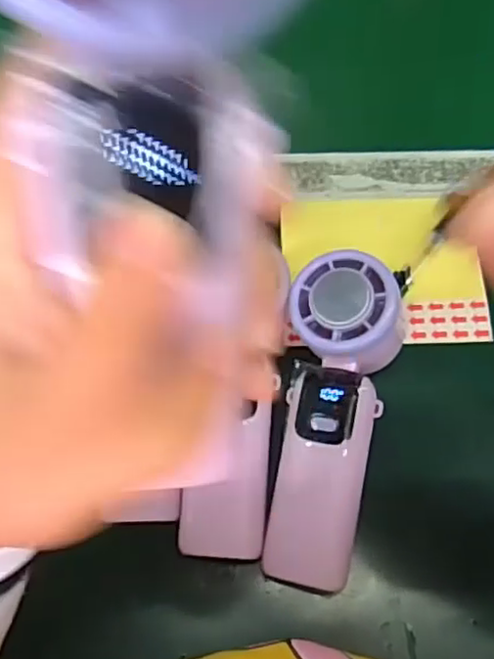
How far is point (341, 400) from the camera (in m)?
0.317
